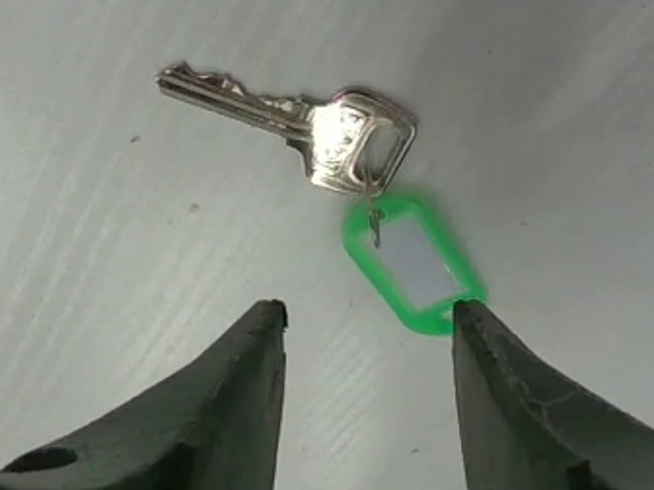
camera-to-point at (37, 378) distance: 218 millimeters
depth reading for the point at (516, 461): 83 millimeters
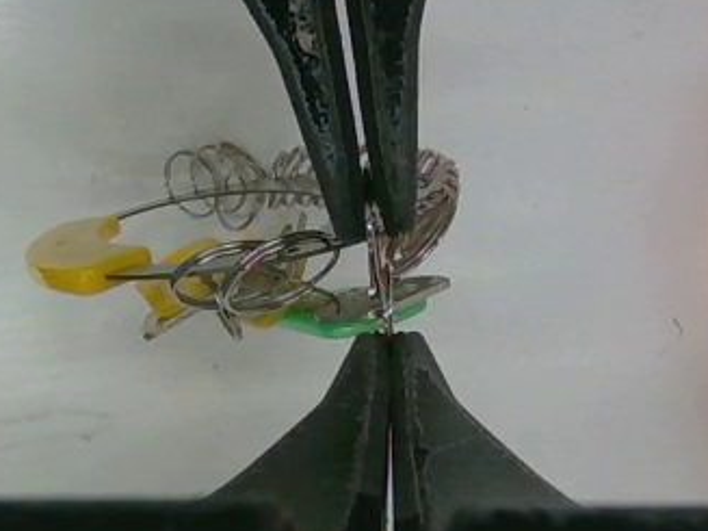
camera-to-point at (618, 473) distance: 351 millimeters
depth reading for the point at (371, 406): 106 millimeters
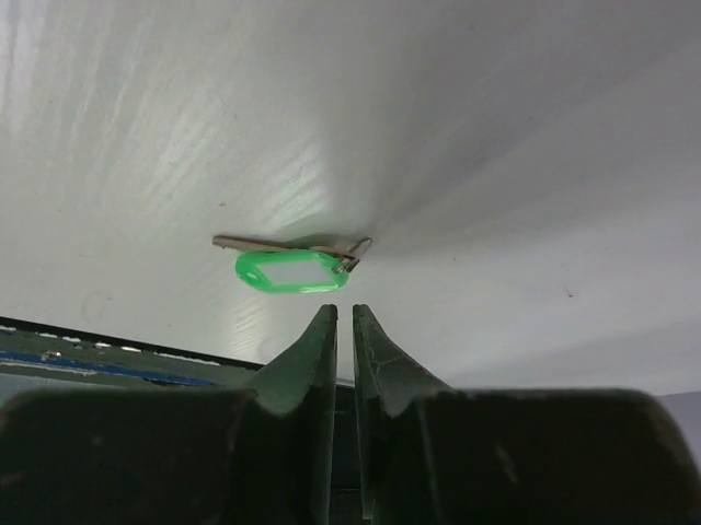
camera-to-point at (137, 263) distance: 172 millimeters
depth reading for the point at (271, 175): 123 millimeters
